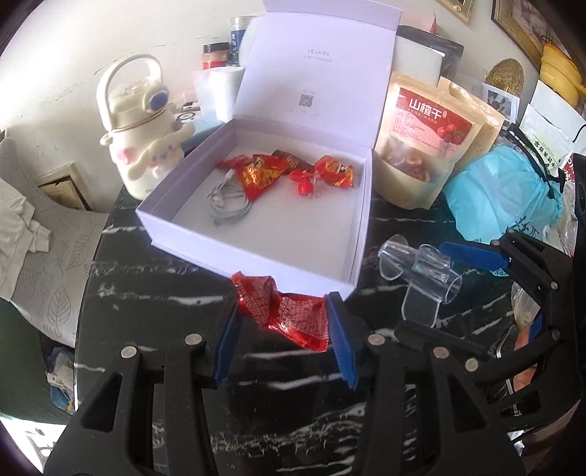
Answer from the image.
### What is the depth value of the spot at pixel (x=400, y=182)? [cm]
~27.9 cm

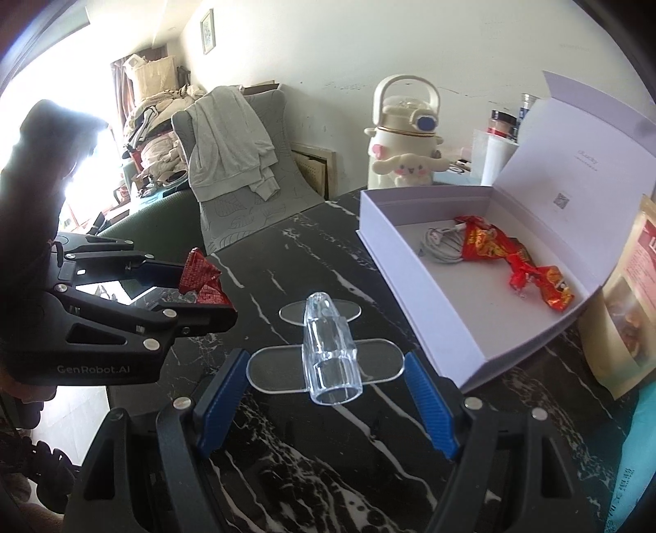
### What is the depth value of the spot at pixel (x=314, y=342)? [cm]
~10.9 cm

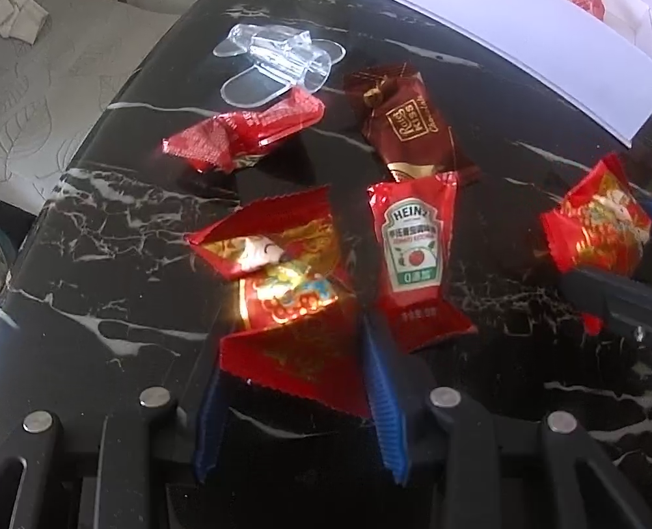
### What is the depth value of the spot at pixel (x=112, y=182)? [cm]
~15.4 cm

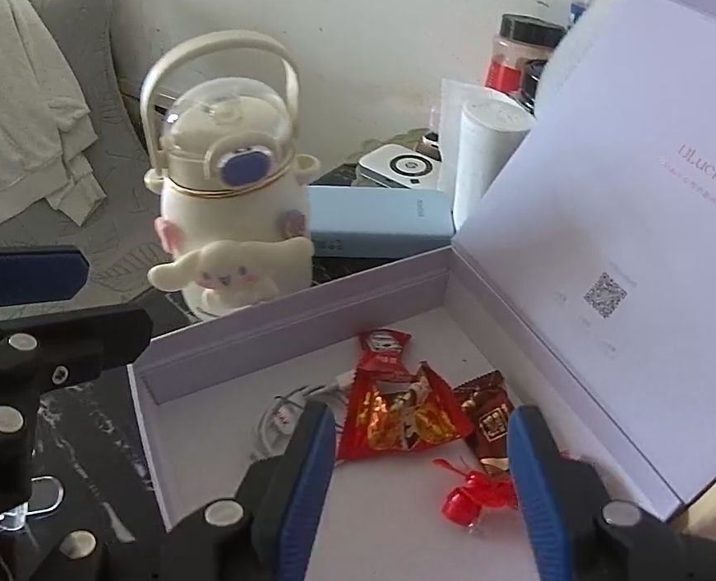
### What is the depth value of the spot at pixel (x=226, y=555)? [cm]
~7.3 cm

